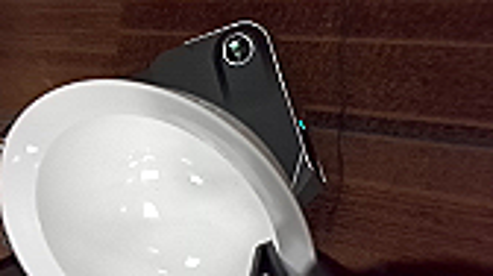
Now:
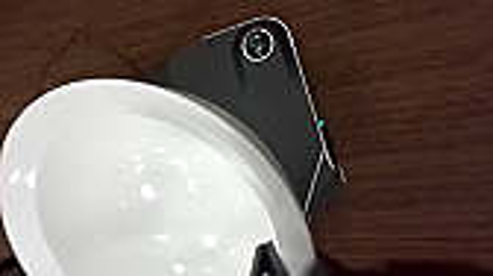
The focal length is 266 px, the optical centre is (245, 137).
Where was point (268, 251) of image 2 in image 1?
on the gripper
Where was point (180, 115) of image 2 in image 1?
moved
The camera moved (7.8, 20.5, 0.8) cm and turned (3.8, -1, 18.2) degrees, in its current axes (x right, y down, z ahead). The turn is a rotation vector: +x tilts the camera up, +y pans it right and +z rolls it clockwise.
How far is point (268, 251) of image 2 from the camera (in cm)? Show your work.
In image 1: it moves with the camera, so can't triangulate
Depth ≈ 12.6 cm
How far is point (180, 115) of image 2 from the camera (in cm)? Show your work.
In image 1: it moved, so can't triangulate
Depth ≈ 14.4 cm
